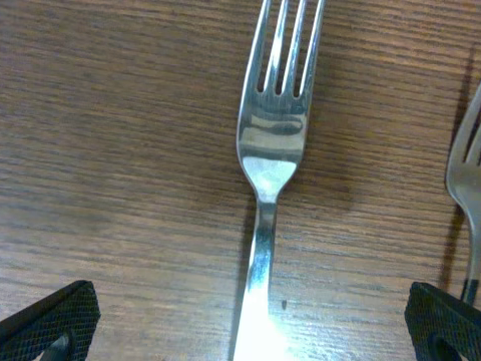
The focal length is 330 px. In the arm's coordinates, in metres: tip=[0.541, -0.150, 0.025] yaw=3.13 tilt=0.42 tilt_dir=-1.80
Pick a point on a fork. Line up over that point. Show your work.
Fork: pixel (475, 173)
Where the gripper would land: (240, 267)
Gap right in the picture: about 0.095 m
Gap up in the picture: about 0.036 m
Picture right, in the arm's axes = (cos(yaw), sin(yaw)) = (cos(3.13), sin(3.13)) = (-1.000, 0.012)
Picture up, in the arm's axes = (-sin(yaw), cos(yaw)) = (-0.012, -1.000)
Move = gap right * picture right + gap up * picture up = 0.095 * (-1.000, 0.012) + 0.036 * (-0.012, -1.000) = (-0.095, -0.035) m
Goal = tip + move = (0.541, -0.150) + (-0.095, -0.035) = (0.446, -0.185) m
Length of the move = sqrt((-0.095)^2 + (-0.035)^2) = 0.101 m
Lined up to begin with (within 0.02 m)? 0.101 >= 0.02, so no
